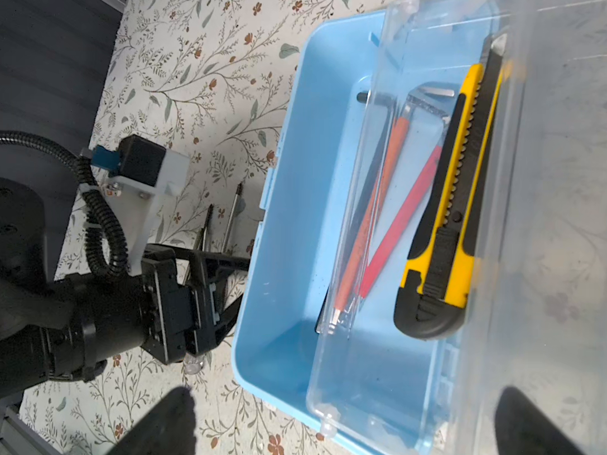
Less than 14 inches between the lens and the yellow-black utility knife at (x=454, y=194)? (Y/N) Y
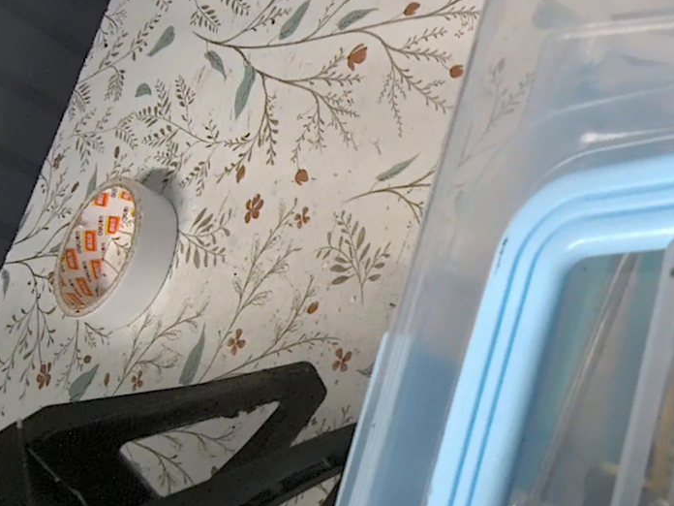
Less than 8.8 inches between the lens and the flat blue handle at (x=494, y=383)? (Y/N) Y
